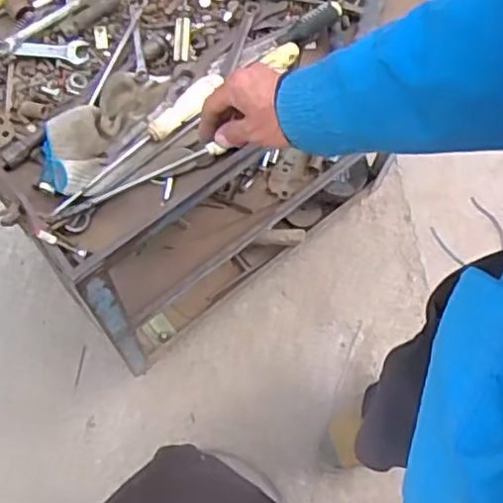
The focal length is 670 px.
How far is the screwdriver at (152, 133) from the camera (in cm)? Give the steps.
Edges: (55, 216), (218, 74)
Physical span across the view ≈ 24.3 cm
Apparent span = √((218 - 55)² + (216 - 74)²) = 216 px
Depth = focal length × physical span / apparent span = 670 × 24.3 / 216 = 75.4 cm
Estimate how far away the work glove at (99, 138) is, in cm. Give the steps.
Edges: (148, 75), (39, 188)
Physical span across the view ≈ 17.8 cm
Apparent span = √((148 - 39)² + (188 - 75)²) = 157 px
Depth = focal length × physical span / apparent span = 670 × 17.8 / 157 = 76.0 cm
